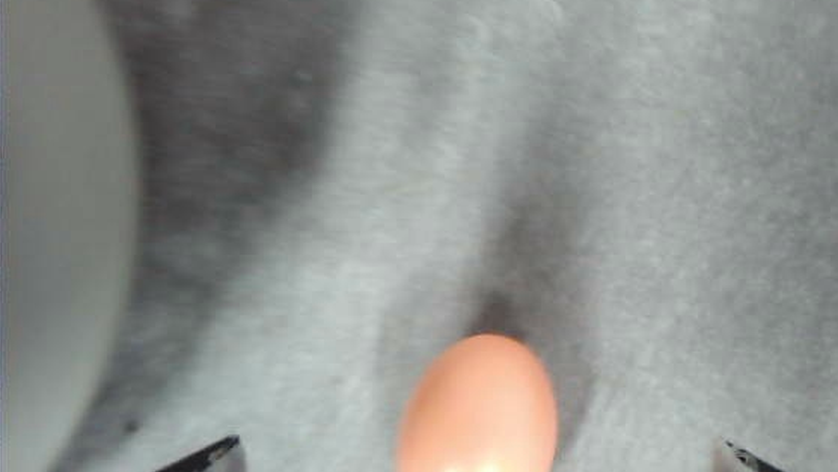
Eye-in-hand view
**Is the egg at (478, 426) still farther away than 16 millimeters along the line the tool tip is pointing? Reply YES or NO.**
YES

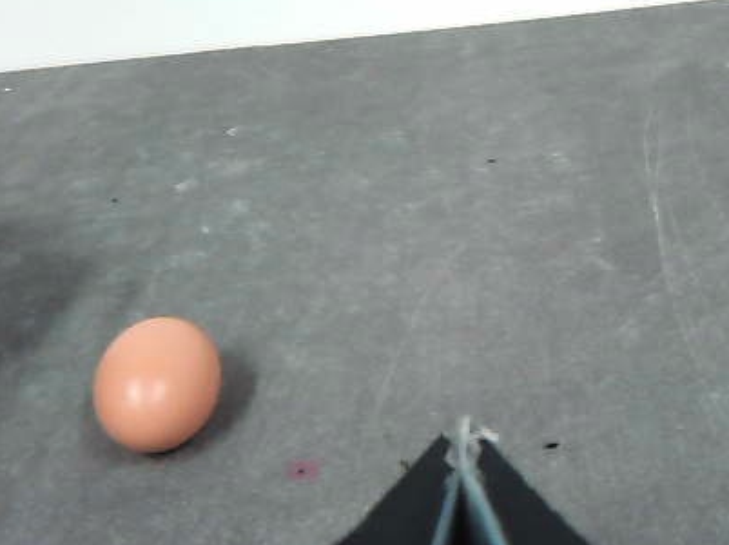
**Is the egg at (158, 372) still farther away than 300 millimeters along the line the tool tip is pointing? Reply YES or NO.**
NO

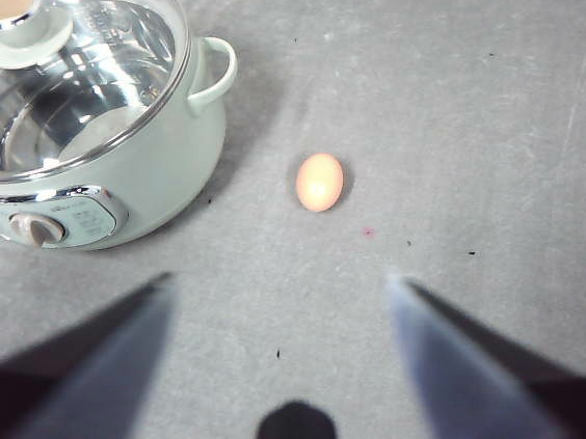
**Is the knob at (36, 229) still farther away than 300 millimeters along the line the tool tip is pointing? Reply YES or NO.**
NO

